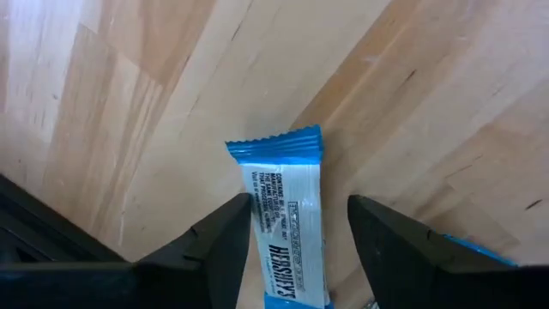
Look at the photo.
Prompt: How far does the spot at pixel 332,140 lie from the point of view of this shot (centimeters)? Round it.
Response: 9 cm

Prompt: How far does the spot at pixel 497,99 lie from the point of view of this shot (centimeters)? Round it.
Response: 8 cm

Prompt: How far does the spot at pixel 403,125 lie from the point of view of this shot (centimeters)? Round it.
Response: 9 cm

